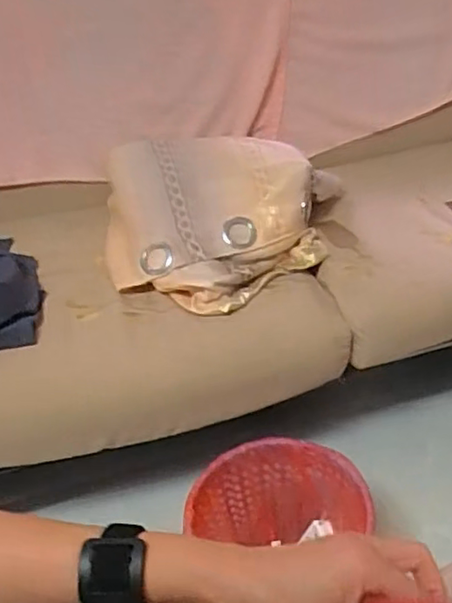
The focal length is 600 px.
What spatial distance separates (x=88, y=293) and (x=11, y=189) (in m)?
0.34

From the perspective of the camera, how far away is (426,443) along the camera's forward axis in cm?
129.4

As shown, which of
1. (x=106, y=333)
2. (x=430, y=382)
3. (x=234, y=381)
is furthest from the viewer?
(x=430, y=382)

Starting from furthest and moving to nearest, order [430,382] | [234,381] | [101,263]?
[430,382] > [101,263] > [234,381]

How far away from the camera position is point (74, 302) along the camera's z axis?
1149 millimetres

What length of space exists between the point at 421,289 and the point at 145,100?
2.426 ft

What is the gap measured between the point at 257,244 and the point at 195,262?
0.12 meters

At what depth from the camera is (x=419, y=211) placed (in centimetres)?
133.4

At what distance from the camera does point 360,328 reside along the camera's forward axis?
1097mm

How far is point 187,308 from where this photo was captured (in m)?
1.12

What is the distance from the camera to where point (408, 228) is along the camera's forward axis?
4.176ft

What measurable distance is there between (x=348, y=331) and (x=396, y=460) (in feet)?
1.23

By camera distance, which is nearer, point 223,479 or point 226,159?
point 223,479

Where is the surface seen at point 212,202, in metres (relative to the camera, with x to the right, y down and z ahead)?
(-0.023, -0.184, 1.180)

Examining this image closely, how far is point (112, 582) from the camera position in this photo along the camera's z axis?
1.062ft

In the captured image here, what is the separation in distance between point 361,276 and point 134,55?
67.6 centimetres

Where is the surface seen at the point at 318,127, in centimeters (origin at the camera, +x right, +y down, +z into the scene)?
(22.3, -41.0, 149.2)

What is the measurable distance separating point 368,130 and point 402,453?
2.596ft

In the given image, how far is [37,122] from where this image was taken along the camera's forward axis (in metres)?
1.57

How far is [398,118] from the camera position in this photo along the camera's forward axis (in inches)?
60.45

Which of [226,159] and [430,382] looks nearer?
[226,159]

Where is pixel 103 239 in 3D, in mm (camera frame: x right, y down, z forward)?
(-248, -123, 1274)

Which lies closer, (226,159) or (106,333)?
(106,333)
